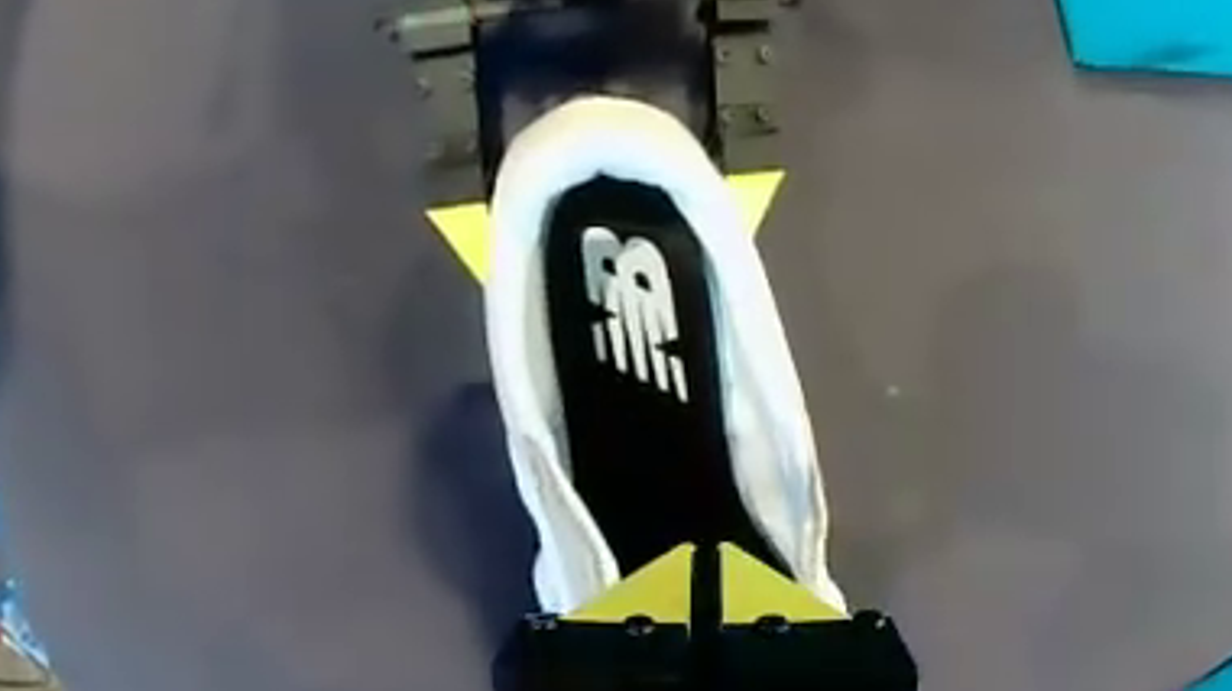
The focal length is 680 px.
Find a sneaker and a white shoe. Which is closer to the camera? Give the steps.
Sneaker: at (646, 384), depth ≈ 22.8 cm
White shoe: at (604, 134), depth ≈ 15.6 cm
Comparison: 15.6 < 22.8
Closer: white shoe
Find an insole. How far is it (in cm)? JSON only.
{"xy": [624, 277], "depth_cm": 22.4}
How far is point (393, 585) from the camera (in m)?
0.257
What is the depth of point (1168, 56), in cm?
26.8
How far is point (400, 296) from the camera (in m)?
0.255
